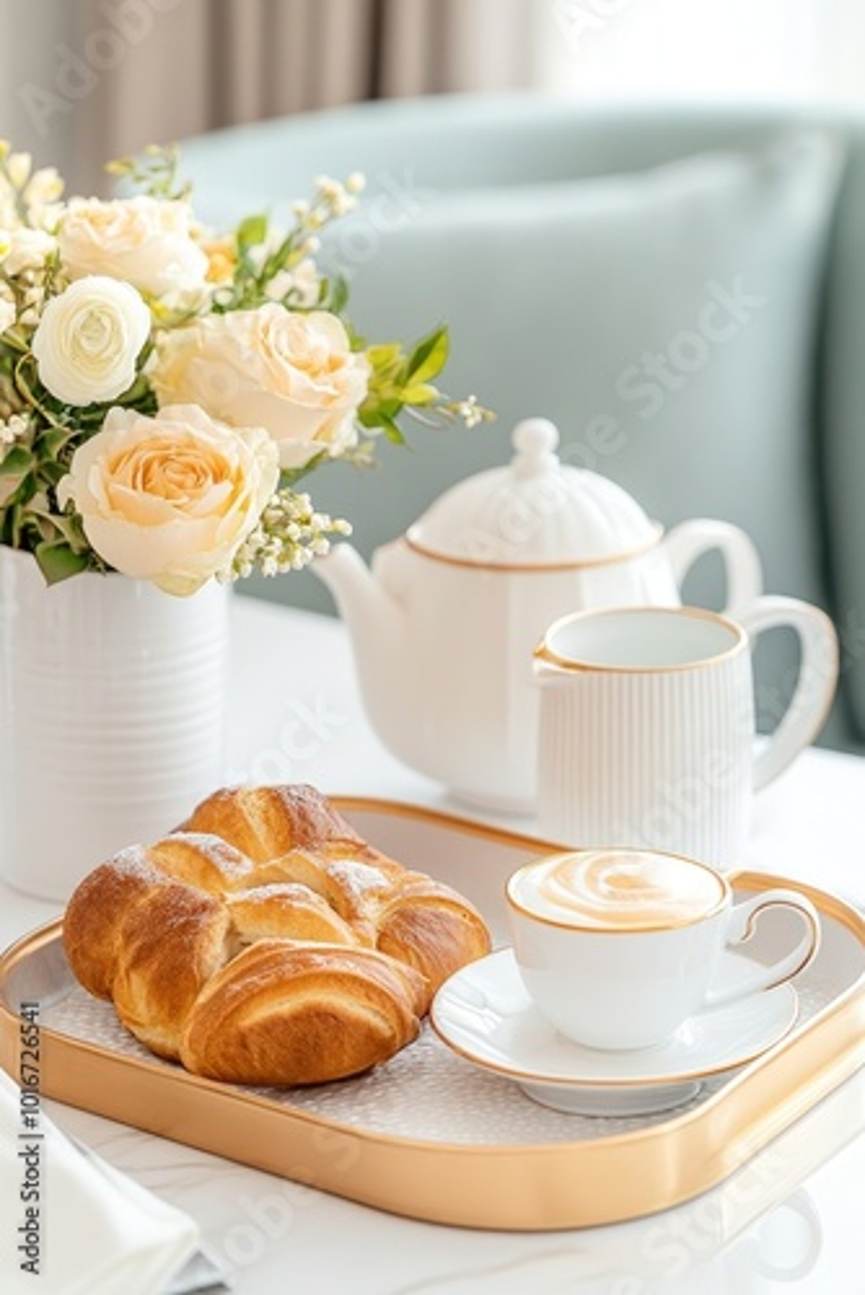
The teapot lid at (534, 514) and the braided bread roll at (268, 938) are 34 centimetres apart.
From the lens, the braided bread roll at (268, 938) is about 135 centimetres away.
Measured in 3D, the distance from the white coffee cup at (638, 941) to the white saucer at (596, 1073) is 6 centimetres.
